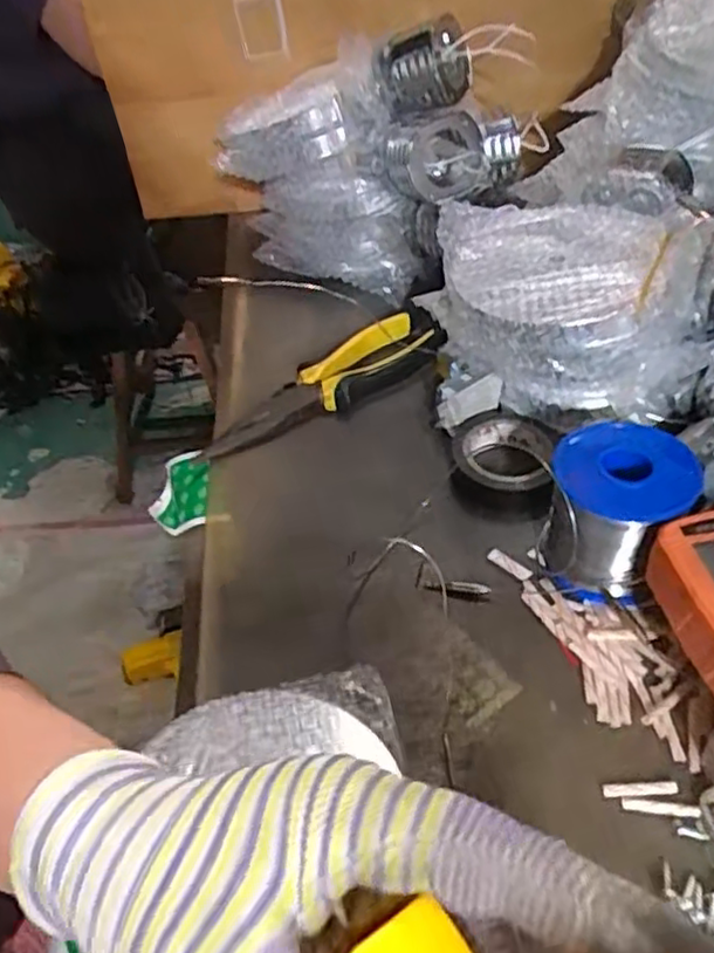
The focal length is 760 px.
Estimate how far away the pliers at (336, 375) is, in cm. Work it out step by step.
Edge pixels: (202, 459), (435, 320)
Physical size parallel to the image plane ≈ 17.6 cm
Size in pixels = √((435 - 202)² + (459 - 320)²) = 271 px
Depth = focal length · physical size / size in pixels = 760 · 17.6 / 271 = 49.4 cm
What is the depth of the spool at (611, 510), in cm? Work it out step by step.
Edge pixels: (620, 422), (620, 601)
Physical size parallel to the image plane ≈ 8.8 cm
Size in pixels = 601 - 422 = 179 px
Depth = focal length · physical size / size in pixels = 760 · 8.8 / 179 = 37.4 cm
